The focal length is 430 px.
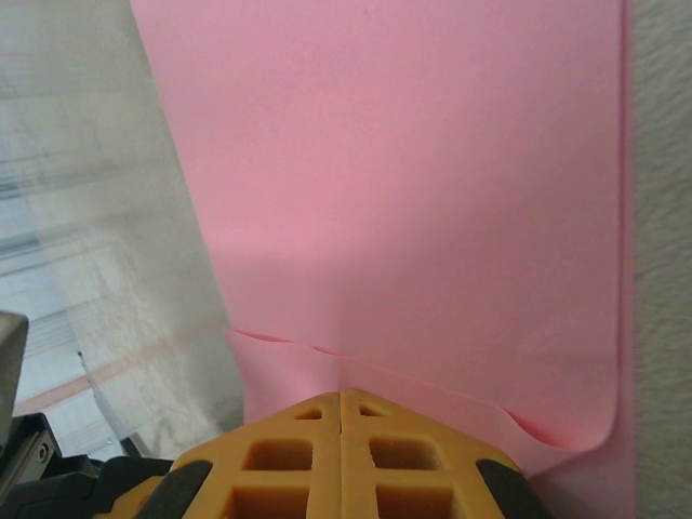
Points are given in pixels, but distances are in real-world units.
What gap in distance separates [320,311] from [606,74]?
0.065 m

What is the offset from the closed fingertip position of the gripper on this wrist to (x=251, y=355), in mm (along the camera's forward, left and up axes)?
(26, 27, 6)

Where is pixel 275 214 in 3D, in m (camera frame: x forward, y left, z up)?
(0.090, 0.014, 0.009)

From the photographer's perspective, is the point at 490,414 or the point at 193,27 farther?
the point at 193,27

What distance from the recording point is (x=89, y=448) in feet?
2.080

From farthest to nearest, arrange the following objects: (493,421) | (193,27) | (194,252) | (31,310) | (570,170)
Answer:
(31,310)
(194,252)
(193,27)
(493,421)
(570,170)

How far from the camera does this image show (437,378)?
0.071 m

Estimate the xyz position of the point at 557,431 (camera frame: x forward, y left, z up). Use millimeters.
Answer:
(57, -29, -24)

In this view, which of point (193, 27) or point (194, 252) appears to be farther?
point (194, 252)

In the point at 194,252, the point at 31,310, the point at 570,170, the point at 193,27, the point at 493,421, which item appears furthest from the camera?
the point at 31,310

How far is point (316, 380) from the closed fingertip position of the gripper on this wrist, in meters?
0.010

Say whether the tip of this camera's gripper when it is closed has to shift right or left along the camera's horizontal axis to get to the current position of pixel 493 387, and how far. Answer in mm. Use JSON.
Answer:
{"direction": "right", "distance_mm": 21}

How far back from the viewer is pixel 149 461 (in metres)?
0.127

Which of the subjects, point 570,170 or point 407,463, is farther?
point 407,463

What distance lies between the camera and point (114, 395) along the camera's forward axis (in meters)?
0.451

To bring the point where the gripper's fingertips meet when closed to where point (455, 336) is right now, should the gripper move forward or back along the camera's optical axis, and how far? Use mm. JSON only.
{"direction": "back", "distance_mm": 29}

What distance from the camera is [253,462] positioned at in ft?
0.222

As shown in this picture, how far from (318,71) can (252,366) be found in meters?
0.085

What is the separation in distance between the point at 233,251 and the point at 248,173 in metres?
0.025

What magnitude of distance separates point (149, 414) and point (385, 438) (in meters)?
0.292

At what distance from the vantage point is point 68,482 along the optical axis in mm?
115

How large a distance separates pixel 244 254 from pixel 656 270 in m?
0.085

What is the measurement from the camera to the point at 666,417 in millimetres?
46

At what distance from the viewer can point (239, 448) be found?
0.220 feet

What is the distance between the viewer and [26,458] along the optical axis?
0.132 metres

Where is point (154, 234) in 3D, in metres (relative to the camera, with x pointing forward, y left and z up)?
(0.158, 0.071, 0.009)
